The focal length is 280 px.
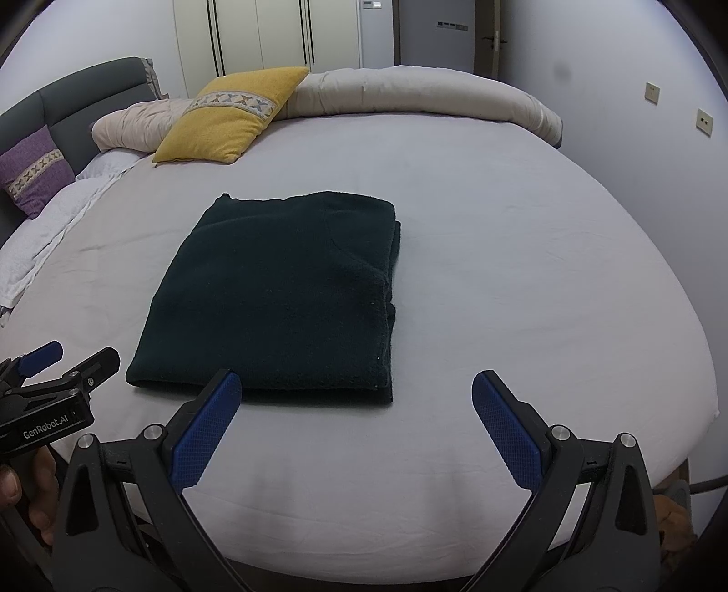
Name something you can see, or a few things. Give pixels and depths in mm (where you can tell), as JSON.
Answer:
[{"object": "wall", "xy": [674, 160]}, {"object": "bed", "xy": [523, 273], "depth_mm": 246}, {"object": "dark green garment", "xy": [282, 296], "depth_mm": 209}]

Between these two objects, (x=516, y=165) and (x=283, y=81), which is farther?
(x=283, y=81)

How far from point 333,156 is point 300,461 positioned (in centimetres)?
48.7

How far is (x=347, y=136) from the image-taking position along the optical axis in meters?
0.55

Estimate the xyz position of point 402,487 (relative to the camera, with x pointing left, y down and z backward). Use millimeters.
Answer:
(-30, 115, -141)

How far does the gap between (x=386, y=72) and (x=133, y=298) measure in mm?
861

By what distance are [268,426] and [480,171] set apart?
46.6 centimetres

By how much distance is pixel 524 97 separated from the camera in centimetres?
59.1

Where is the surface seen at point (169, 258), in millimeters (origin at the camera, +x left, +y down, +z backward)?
(249, -53, -316)

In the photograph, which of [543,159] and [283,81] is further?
[283,81]

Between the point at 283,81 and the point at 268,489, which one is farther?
the point at 283,81

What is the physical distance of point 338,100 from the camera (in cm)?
69.0

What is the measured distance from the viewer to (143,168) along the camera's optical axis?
0.68 metres

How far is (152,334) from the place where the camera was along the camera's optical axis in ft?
0.66

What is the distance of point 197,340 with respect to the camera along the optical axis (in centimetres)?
19.2

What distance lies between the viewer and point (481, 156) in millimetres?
454

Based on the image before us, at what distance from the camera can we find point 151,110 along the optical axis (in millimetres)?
741

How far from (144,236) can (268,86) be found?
0.51 meters
